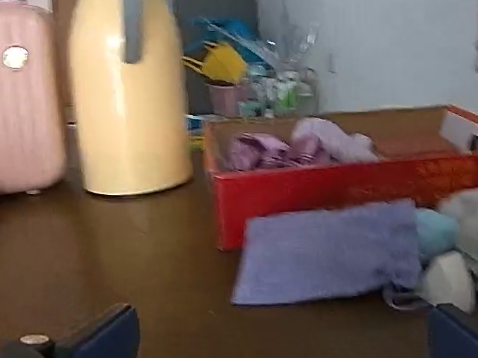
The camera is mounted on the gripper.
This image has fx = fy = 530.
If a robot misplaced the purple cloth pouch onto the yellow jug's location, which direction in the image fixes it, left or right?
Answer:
right
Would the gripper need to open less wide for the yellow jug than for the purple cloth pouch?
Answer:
no
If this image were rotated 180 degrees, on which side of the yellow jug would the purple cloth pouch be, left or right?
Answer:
left
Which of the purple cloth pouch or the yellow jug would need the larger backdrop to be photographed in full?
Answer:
the yellow jug
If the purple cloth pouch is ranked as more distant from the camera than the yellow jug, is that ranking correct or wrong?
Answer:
wrong
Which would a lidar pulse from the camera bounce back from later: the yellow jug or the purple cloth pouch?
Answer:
the yellow jug
